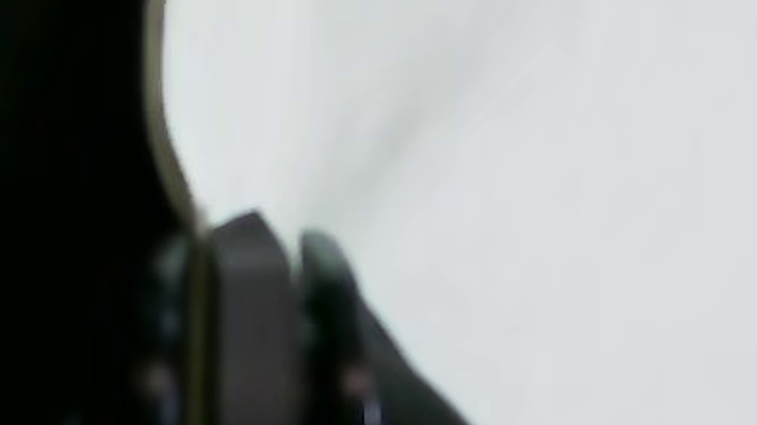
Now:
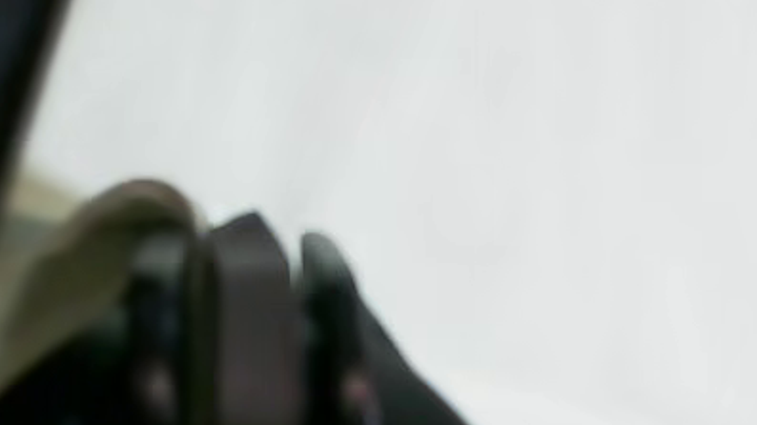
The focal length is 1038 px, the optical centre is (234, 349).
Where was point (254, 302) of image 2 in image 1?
on the gripper
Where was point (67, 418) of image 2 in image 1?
on the gripper
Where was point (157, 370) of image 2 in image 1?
on the gripper
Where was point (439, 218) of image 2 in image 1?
out of view
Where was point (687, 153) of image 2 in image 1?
out of view
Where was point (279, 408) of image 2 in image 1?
on the gripper
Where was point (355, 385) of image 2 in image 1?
on the gripper
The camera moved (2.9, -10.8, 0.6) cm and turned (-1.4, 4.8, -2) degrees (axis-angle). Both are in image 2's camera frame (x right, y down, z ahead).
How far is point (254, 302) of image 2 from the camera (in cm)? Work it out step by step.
Same point in image 1: it moves with the camera, so can't triangulate
Depth ≈ 10.0 cm
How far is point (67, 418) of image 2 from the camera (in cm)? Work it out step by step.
Same point in image 1: it moves with the camera, so can't triangulate
Depth ≈ 8.6 cm
